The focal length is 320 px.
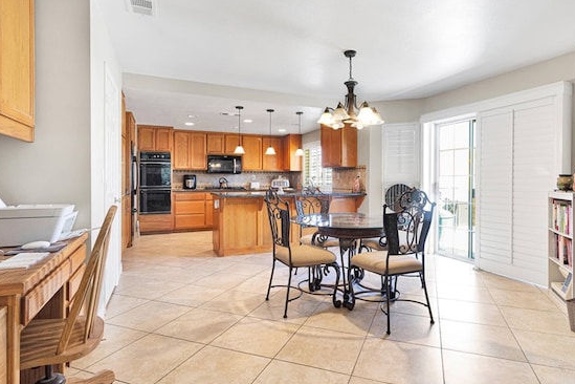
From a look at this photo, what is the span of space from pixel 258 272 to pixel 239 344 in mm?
1695

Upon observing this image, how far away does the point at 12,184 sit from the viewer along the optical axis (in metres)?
2.11

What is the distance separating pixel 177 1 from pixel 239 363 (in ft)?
8.18

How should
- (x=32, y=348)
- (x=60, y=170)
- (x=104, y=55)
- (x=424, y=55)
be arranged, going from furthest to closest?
(x=424, y=55), (x=104, y=55), (x=60, y=170), (x=32, y=348)

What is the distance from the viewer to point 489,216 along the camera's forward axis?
12.7 ft

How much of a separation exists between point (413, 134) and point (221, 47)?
3.20m

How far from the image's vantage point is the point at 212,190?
7916mm

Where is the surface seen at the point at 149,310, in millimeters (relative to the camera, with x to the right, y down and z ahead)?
(-1173, 1000, 2863)

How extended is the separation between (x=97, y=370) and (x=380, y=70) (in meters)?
3.72

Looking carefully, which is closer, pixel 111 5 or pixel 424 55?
pixel 111 5

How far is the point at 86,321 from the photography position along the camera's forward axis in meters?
1.40

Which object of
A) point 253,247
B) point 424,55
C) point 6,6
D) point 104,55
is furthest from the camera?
point 253,247

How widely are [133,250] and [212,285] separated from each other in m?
2.43

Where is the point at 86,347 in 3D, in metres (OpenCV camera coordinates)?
(-0.81, 0.63, 1.38)

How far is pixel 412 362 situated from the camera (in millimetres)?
1989

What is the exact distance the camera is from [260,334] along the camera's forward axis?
2399 mm

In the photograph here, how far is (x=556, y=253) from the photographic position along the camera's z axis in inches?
120

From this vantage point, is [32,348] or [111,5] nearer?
[32,348]

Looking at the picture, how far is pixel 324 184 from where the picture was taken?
707 cm

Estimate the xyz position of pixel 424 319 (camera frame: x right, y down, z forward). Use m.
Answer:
(1.11, 1.03, 2.59)

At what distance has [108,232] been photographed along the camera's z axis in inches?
56.8

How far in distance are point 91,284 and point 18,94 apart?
1.23 meters
